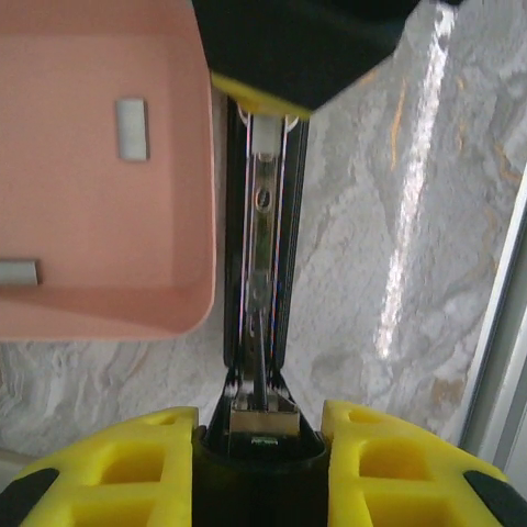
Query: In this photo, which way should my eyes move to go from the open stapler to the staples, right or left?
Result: left
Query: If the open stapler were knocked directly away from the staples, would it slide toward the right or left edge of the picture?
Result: right
